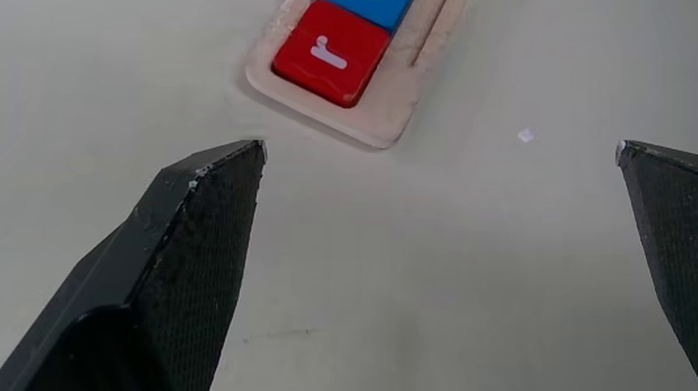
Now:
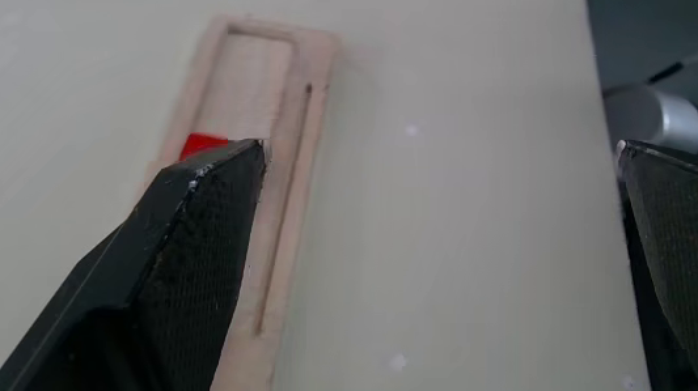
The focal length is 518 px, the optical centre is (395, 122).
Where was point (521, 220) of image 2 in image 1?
[673, 65]
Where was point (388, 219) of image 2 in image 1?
[546, 20]
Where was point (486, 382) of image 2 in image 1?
[603, 181]
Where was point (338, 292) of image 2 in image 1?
[486, 62]
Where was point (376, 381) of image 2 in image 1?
[504, 143]
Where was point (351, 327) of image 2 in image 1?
[492, 93]
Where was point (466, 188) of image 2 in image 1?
[626, 21]
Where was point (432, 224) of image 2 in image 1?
[586, 38]
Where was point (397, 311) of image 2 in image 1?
[536, 96]
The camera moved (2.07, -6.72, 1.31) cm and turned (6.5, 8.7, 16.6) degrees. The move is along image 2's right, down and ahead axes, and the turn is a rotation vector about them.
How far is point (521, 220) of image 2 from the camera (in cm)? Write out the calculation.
Match in image 1: (673, 65)
Lens distortion: small
With the camera's turn undone = (673, 65) rotated by (-6.5, -8.7, -16.6) degrees = (560, 65)
Shift in y = 65 − 220 = -155 px
Pixels from centre = 65 − 122 = -57 px
Depth = (focal length × move down − pixels from centre × move ahead) / shift = (518 × (-6.72) − (-57) × 1.31) / (-155) = (-3480.96 − (-74.67)) / (-155) = -3406.29 / (-155) = 22.0 cm
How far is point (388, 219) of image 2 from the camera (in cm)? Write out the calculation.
Match in image 1: (546, 20)
Lens distortion: small
With the camera's turn undone = (546, 20) rotated by (-6.5, -8.7, -16.6) degrees = (437, 55)
Shift in y = 55 − 219 = -164 px
Pixels from centre = 55 − 122 = -67 px
Depth = (focal length × move down − pixels from centre × move ahead) / shift = (518 × (-6.72) − (-67) × 1.31) / (-164) = (-3480.96 − (-87.77)) / (-164) = -3393.19 / (-164) = 20.7 cm
